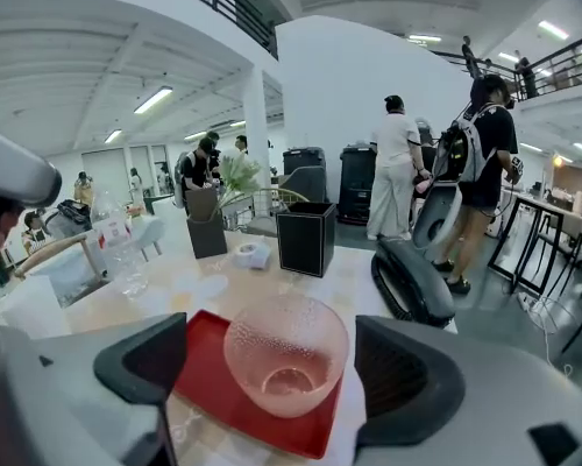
- spatial distance the spot at x=112, y=253 to the spot at x=342, y=86 (m): 3.18
- spatial distance the spot at x=346, y=90 to the spot at x=255, y=92 (m): 1.37
- spatial distance the spot at x=326, y=274 to the spot at x=227, y=255 (m): 0.23
- the spot at x=227, y=255 depth from viewpoint (m): 0.39
- which farther the spot at x=255, y=92 or the spot at x=326, y=274: spot at x=255, y=92
- the spot at x=346, y=90 z-depth (m): 2.17
